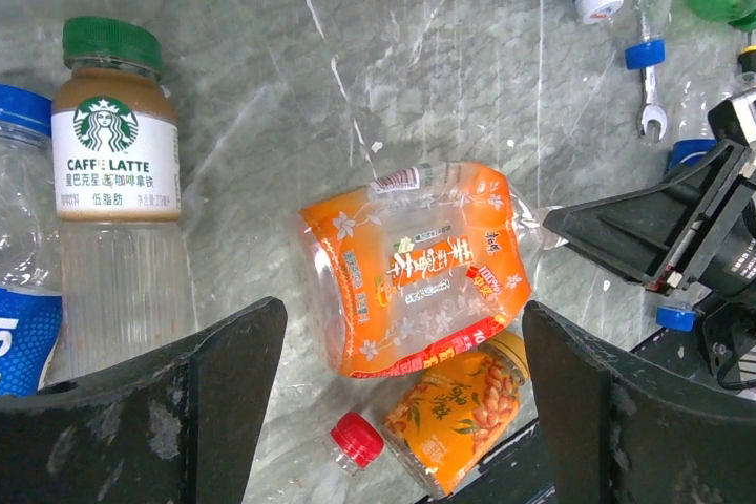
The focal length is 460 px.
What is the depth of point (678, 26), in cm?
43.2
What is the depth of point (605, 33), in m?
0.393
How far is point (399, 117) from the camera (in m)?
0.316
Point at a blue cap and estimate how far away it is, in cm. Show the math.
Position in the image: (12, 105)
Edges: (11, 123), (20, 89)
Size in the image = sqrt((20 - 11)^2 + (123 - 89)^2) = 35 px
Physical size: about 1.6 cm
Depth = focal length * physical size / size in the image = 460 * 1.6 / 35 = 21.0 cm
